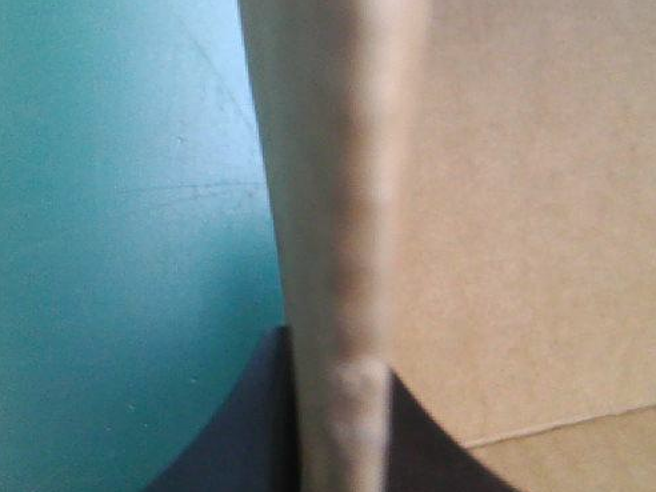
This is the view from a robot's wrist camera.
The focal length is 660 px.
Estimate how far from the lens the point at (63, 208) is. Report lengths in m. 0.322 m
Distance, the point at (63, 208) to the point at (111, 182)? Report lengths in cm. 2.6 cm
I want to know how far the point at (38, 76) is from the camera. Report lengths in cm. 32.6 cm
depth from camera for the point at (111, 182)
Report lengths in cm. 32.7 cm
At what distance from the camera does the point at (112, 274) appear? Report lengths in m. 0.323 m
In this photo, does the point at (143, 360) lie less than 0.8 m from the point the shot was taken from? Yes
